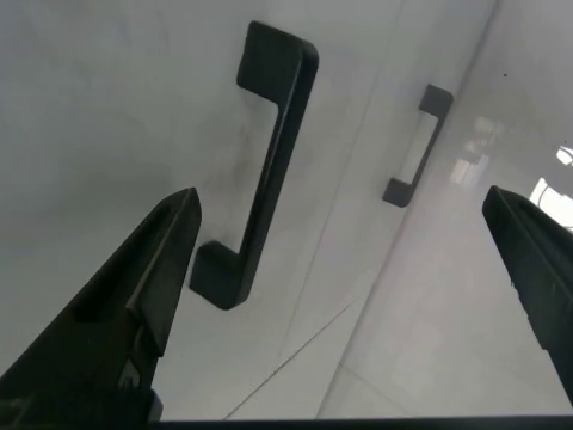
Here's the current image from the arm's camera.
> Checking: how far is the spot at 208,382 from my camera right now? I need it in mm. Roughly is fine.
231
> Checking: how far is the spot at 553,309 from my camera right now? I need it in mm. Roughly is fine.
88
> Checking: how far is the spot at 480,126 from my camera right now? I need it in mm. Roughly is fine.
486
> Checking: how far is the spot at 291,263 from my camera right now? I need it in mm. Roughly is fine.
252
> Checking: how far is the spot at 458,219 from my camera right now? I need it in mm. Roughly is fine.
516
